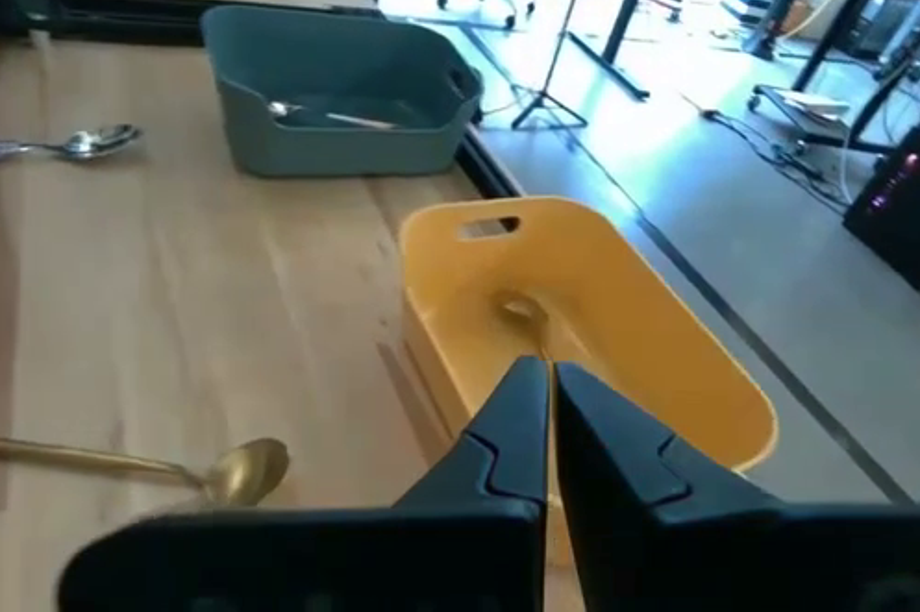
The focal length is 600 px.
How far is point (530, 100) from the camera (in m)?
2.71
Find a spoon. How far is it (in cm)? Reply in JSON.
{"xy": [93, 143], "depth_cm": 42.6}
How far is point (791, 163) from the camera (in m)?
2.95
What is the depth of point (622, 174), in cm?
245.7
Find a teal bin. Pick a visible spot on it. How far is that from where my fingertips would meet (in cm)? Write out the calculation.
Where the fingertips would meet: at (564, 381), depth ~ 10.9 cm
Teal bin: at (348, 87), depth ~ 56.2 cm
Forward = object depth - fingertip depth = 56.2 - 10.9 = 45.3 cm
Right of the fingertips ~ -15.8 cm
Down from the fingertips ~ -19.9 cm
Straight-line distance = sqrt(forward**2 + right**2 + down**2) = sqrt(45.3**2 + (-15.8)**2 + (-19.9)**2) = 51.9 cm
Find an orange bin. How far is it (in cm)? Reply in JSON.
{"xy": [537, 248], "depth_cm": 41.3}
